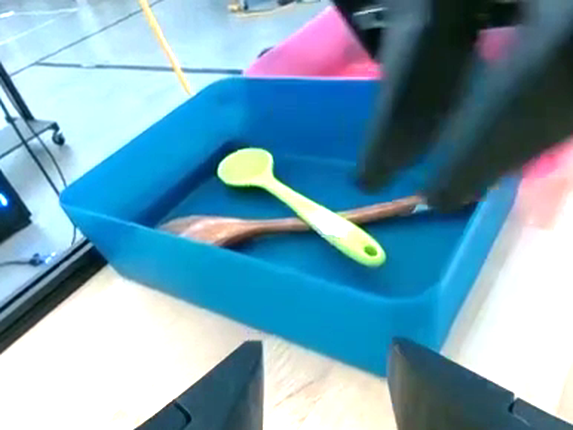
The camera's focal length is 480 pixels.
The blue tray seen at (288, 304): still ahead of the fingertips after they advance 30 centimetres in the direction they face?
No
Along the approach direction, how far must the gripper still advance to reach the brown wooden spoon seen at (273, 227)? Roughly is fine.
22 centimetres
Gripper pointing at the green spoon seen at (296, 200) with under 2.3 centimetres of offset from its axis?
Yes
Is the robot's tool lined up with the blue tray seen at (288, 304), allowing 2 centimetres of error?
No
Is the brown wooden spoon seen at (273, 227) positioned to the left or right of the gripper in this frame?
Left
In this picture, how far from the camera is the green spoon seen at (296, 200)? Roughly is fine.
33 centimetres
